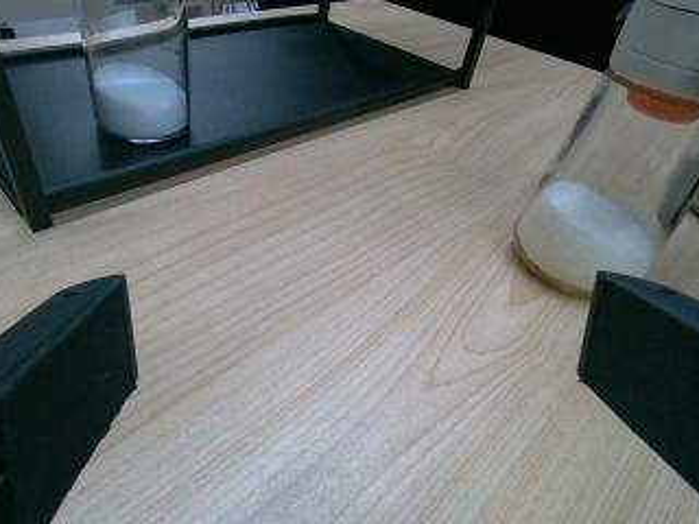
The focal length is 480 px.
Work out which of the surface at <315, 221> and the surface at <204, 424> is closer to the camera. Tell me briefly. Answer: It's the surface at <204, 424>.
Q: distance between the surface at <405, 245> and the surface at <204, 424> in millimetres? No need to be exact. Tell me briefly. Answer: I get 153 mm.
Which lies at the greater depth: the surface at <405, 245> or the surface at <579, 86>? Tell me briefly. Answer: The surface at <579, 86> is farther.
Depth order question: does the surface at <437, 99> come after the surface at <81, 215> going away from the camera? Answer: Yes.
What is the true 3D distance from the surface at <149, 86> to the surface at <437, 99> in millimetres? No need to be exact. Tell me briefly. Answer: About 270 mm apart.
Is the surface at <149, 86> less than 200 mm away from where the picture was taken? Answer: No.
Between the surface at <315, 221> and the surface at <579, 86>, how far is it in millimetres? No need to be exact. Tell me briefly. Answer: approx 414 mm
